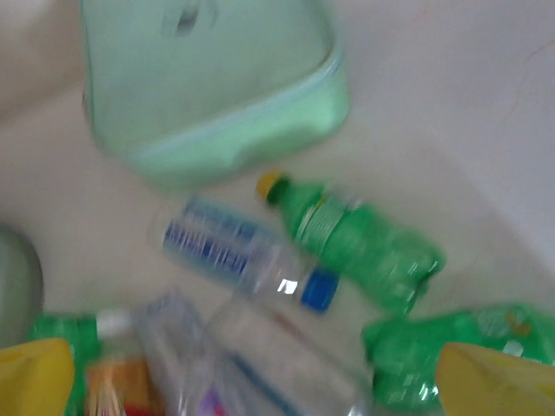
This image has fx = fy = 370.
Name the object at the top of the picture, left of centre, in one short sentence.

It is a case or container with rounded corners.

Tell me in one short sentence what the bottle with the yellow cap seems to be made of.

It seems to be made of clear, tinted plastic.

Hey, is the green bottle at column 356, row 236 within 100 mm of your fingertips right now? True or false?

false

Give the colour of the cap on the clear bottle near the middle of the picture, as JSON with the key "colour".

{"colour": "blue"}

